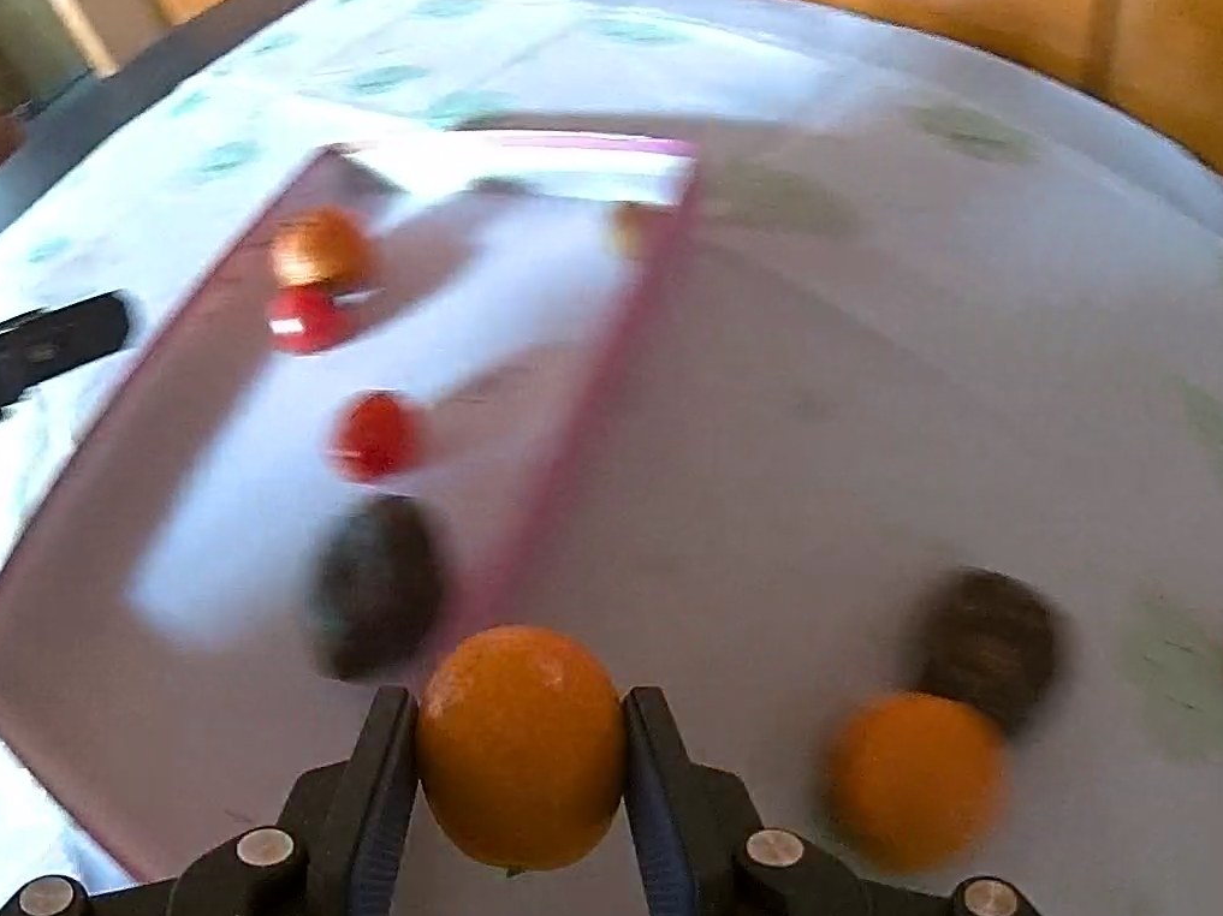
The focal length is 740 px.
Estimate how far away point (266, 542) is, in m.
0.236
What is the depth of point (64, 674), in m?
0.230
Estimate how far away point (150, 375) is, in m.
0.275
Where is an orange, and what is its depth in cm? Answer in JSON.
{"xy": [522, 725], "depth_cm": 9.9}
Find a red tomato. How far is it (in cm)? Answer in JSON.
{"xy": [375, 438], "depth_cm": 21.9}
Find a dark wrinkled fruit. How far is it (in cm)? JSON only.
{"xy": [375, 595], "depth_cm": 17.7}
